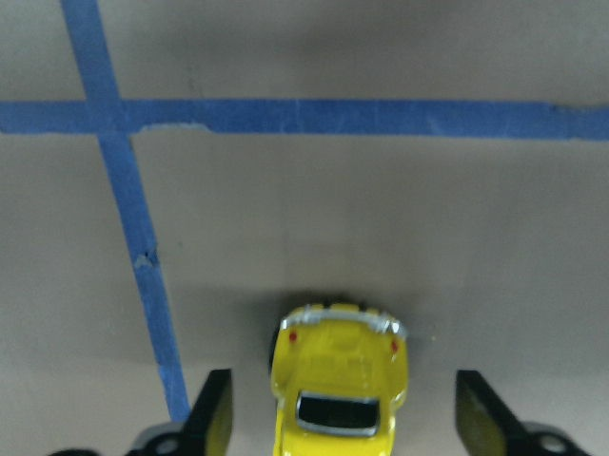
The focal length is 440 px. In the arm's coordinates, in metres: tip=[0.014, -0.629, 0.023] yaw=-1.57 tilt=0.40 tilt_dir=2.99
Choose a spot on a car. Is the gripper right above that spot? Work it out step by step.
Car: at (339, 353)
Spot straight below the gripper: (341, 387)
Offset right in the image ~ -0.001 m
Offset up in the image ~ 0.019 m
Image right, in the arm's axes = (cos(yaw), sin(yaw)) = (cos(-1.57), sin(-1.57)) = (0.001, -1.000)
Image up, in the arm's axes = (-sin(yaw), cos(yaw)) = (1.000, 0.001)
Move = offset right * image right + offset up * image up = -0.001 * (0.001, -1.000) + 0.019 * (1.000, 0.001) = (0.019, 0.001) m
Target = tip + move = (0.014, -0.629) + (0.019, 0.001) = (0.033, -0.628) m
Length of the move = sqrt(0.019**2 + 0.001**2) = 0.019 m
Lined up (within 0.02 m)? 0.019 < 0.02, so yes
